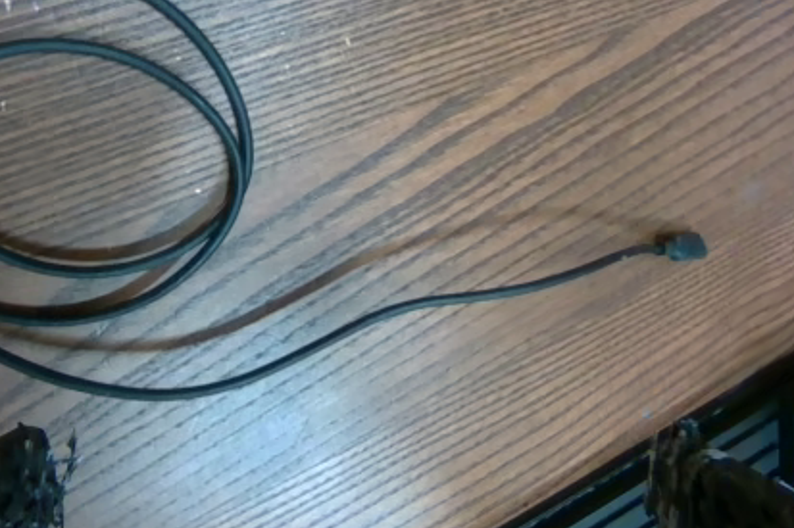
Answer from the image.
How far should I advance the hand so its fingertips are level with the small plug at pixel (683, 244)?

7.1 inches

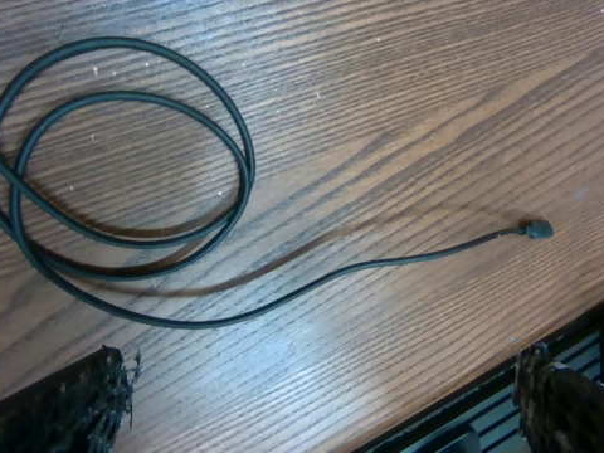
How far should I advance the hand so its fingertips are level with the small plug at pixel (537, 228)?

7.1 inches

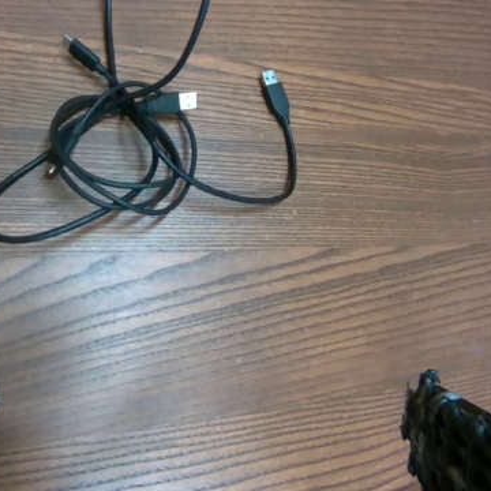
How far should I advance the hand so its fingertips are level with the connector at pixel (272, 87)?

12.6 inches

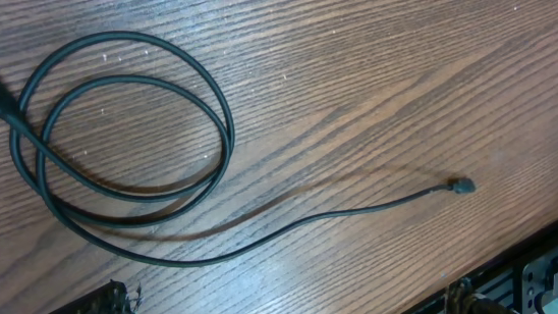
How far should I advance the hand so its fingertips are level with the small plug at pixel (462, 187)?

7.1 inches

